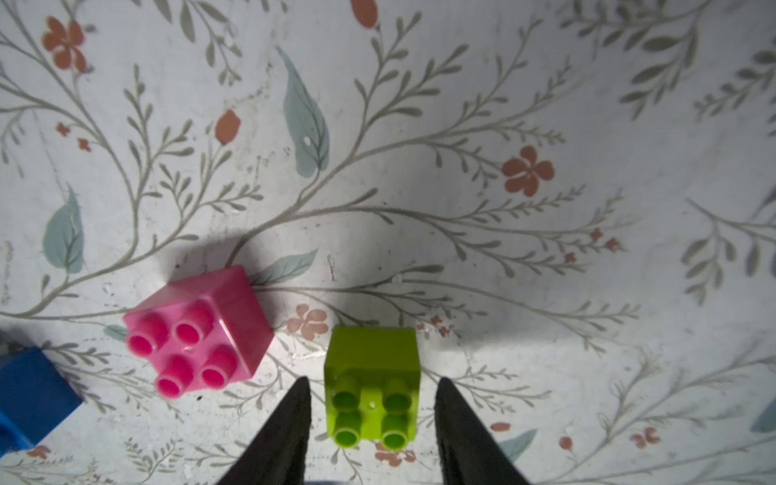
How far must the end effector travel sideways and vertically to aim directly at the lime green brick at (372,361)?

Left by 0.1 inches, up by 0.5 inches

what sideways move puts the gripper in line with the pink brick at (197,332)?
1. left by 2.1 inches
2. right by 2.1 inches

1

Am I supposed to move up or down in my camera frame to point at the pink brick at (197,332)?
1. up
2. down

1

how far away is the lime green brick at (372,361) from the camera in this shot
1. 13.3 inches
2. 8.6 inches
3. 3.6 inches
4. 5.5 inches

3

